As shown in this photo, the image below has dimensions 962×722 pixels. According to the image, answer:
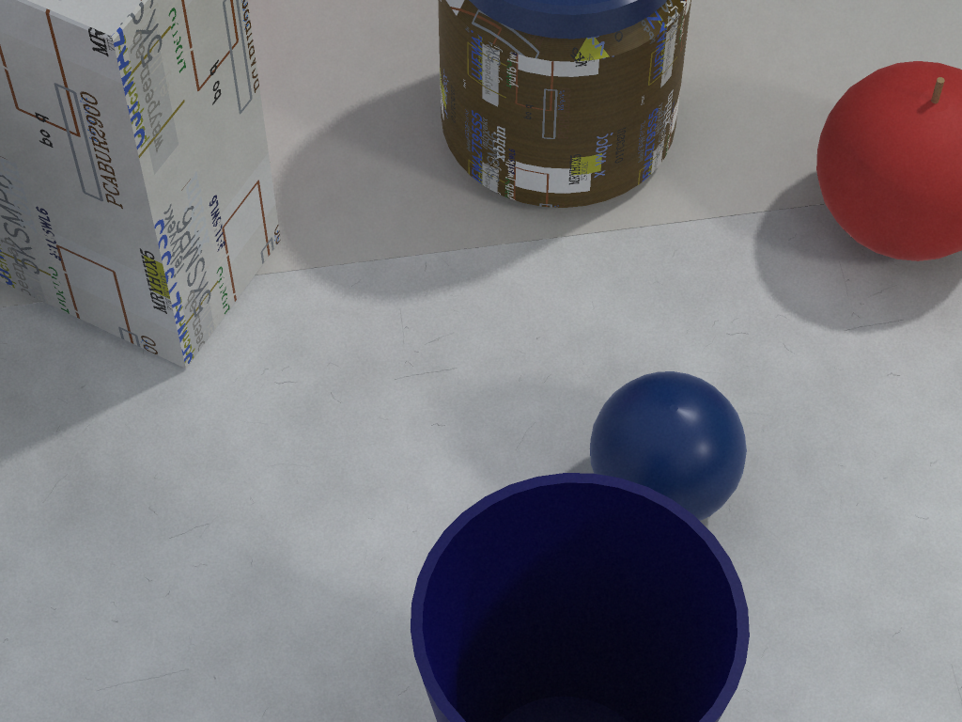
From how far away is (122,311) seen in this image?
673 mm

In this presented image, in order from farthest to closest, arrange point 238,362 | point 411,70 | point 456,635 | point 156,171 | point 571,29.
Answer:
point 411,70 → point 238,362 → point 571,29 → point 156,171 → point 456,635

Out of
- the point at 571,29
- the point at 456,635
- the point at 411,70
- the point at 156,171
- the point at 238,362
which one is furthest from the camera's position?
the point at 411,70

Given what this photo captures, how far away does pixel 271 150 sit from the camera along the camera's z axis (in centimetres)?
73.5

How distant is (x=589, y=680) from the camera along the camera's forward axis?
605mm

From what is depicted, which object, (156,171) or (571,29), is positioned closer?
(156,171)

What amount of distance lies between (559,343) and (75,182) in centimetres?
17.2

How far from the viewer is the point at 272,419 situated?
2.206ft

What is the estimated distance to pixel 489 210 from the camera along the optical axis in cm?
72.0

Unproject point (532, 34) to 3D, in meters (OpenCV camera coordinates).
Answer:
(0.016, -0.104, 0.646)

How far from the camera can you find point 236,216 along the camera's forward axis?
2.194ft

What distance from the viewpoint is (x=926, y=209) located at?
66.4 cm

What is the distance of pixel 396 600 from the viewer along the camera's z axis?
636 mm

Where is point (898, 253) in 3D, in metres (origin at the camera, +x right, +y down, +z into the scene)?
(0.140, -0.036, 0.683)

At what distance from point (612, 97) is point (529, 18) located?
0.044 m

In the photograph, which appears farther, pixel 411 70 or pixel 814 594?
pixel 411 70

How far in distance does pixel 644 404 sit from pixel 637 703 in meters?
0.090

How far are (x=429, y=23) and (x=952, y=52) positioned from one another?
7.71 inches

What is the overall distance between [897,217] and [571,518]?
0.623ft

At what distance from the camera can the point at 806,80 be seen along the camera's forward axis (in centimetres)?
75.3

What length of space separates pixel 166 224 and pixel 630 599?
0.605ft

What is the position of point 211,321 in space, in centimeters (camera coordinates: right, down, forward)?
(-9.1, -1.3, 68.6)
